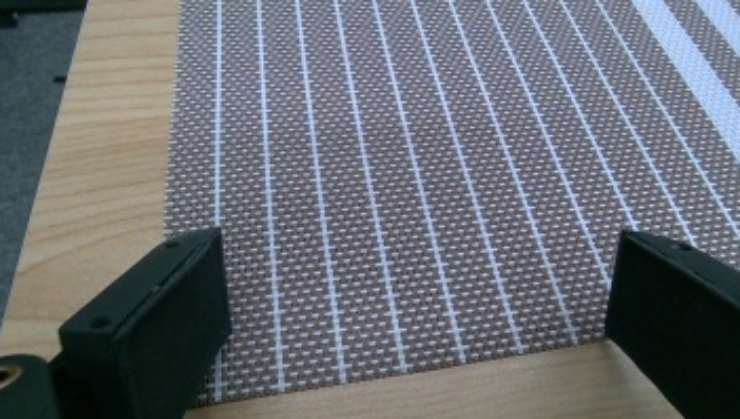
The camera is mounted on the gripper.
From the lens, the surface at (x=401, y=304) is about 10.3 cm away.
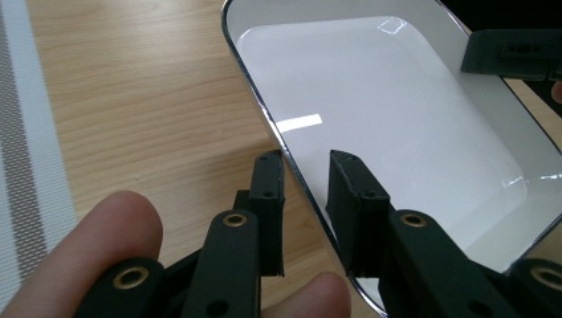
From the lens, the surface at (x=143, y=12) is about 23.8 cm away.
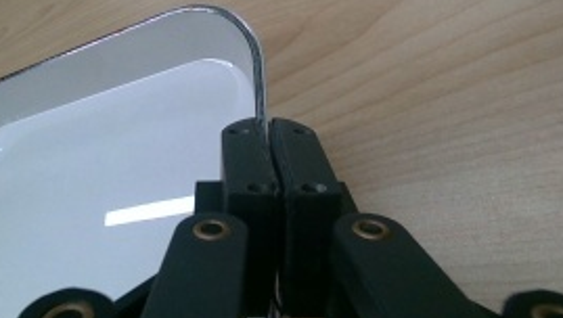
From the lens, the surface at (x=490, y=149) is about 14.4 cm away.
